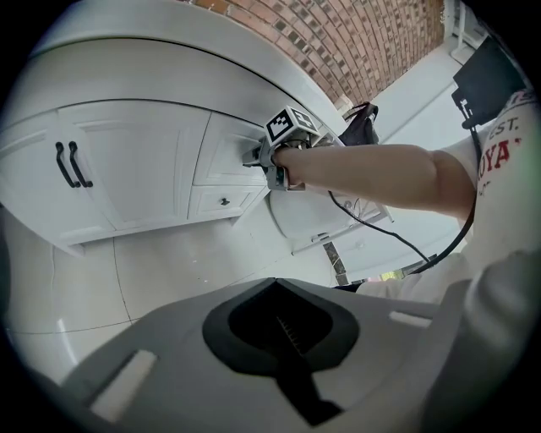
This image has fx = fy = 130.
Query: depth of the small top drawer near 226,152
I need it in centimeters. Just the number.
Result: 31.3
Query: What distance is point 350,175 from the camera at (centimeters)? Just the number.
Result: 16.9
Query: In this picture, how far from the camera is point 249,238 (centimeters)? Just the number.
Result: 88.3
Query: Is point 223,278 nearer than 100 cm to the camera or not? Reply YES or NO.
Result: YES
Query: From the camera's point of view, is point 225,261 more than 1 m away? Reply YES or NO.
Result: NO
